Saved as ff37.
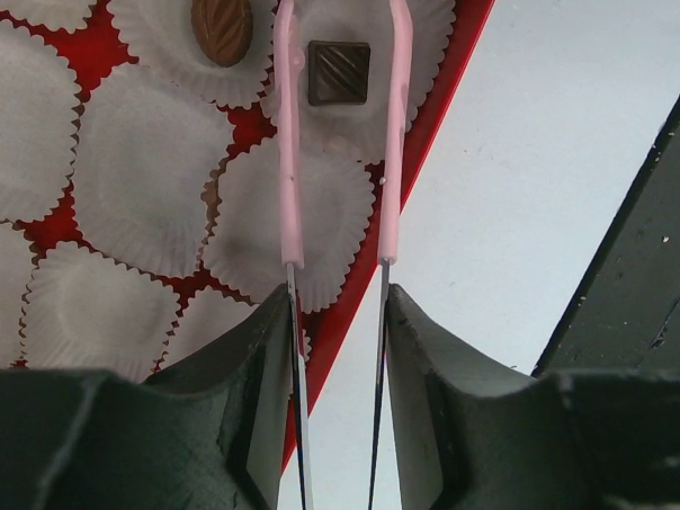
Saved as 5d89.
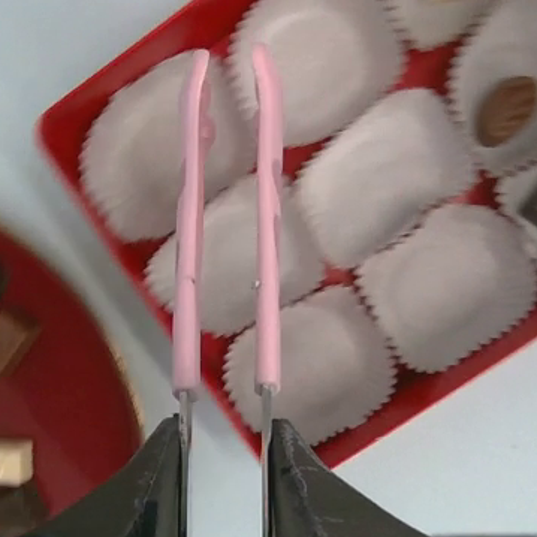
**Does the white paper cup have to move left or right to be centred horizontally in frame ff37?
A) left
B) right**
B

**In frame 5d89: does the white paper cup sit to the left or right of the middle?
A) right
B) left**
A

